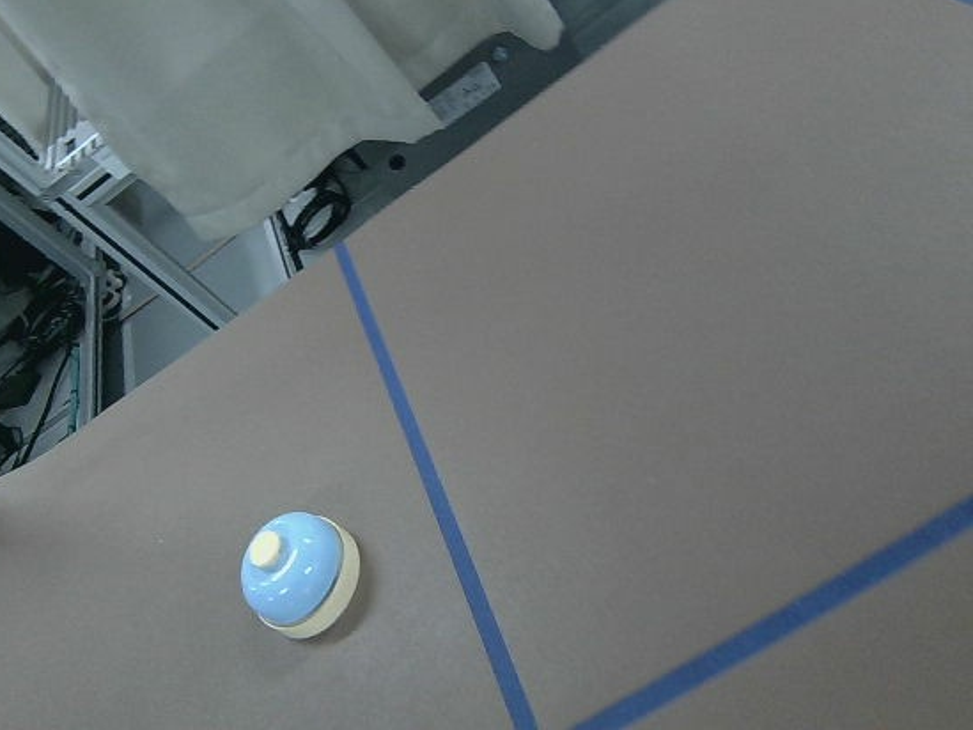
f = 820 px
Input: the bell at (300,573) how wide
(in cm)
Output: Roughly 6.2 cm.
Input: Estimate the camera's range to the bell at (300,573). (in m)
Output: Somewhere near 0.433 m.
